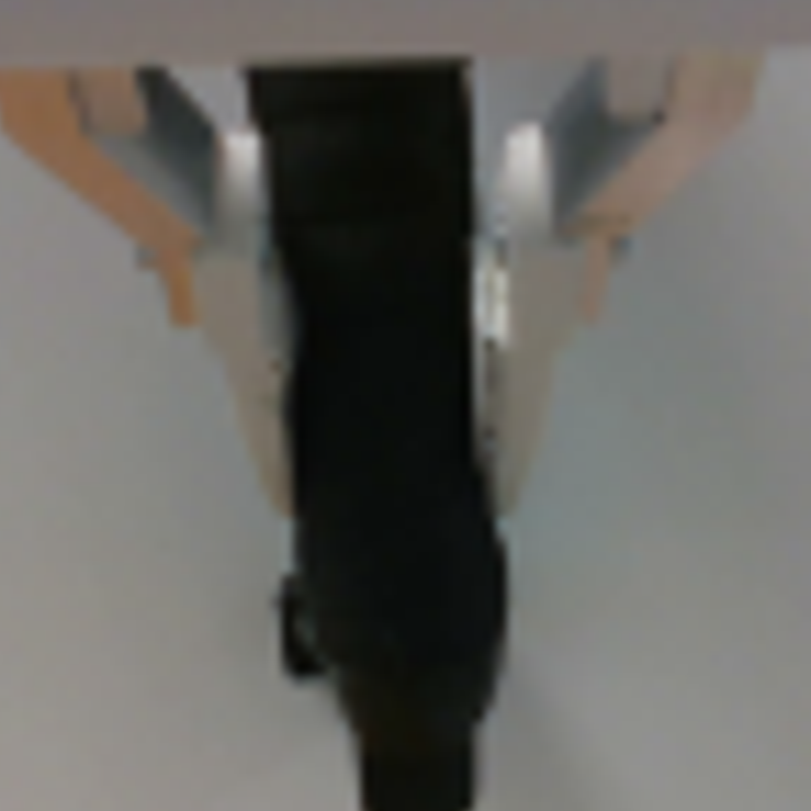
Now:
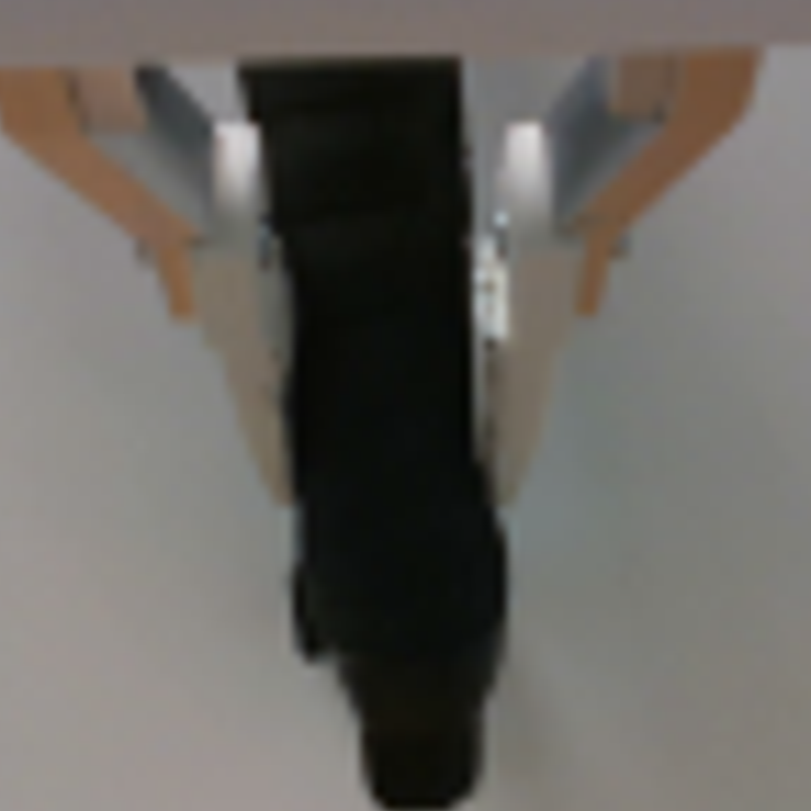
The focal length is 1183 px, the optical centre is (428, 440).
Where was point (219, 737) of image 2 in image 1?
out of view
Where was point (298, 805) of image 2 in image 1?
out of view
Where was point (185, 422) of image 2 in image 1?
out of view
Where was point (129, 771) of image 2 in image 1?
out of view
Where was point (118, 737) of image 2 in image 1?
out of view
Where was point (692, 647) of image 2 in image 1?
out of view
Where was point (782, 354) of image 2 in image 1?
out of view
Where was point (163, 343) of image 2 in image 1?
out of view
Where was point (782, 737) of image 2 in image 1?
out of view
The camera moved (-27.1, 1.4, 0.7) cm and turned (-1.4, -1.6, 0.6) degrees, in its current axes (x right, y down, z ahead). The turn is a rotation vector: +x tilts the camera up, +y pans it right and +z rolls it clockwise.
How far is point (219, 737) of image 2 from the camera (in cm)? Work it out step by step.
Same point in image 1: out of view, so can't triangulate
Estimated depth ≈ 30.9 cm
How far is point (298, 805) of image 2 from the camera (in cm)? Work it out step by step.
Same point in image 1: out of view, so can't triangulate
Estimated depth ≈ 31.1 cm
